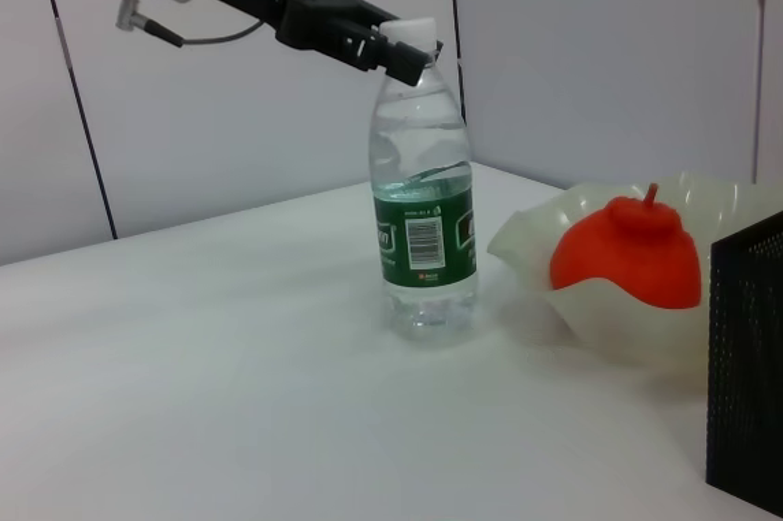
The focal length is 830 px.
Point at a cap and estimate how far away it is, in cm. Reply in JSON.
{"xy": [416, 33], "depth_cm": 47.2}
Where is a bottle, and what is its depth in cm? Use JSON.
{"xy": [419, 145], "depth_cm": 47.5}
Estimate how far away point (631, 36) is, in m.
0.674
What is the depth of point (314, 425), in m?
0.451
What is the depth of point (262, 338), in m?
0.567
